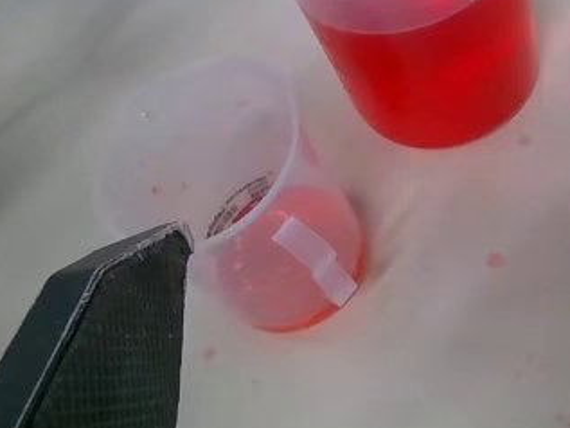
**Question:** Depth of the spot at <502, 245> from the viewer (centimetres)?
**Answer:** Approx. 24.3 cm

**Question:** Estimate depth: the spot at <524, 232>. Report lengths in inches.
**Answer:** Approx. 9.5 in

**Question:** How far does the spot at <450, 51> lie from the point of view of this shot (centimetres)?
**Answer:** Approx. 22.8 cm

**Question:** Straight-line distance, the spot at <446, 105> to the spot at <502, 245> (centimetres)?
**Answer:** Approx. 5.4 cm

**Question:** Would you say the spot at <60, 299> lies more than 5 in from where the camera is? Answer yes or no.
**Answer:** No

